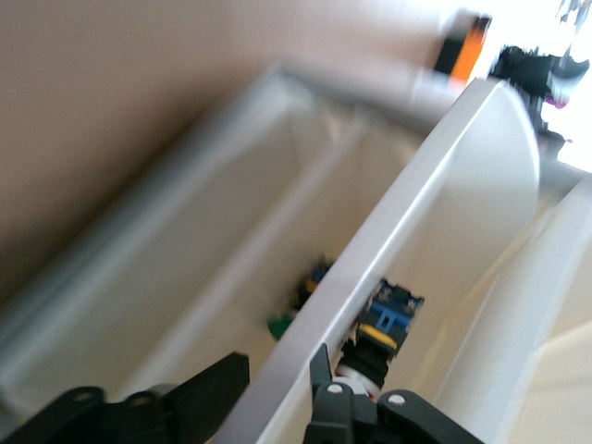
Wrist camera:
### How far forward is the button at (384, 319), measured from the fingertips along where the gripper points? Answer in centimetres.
2.0 centimetres.

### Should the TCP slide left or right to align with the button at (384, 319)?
Right.

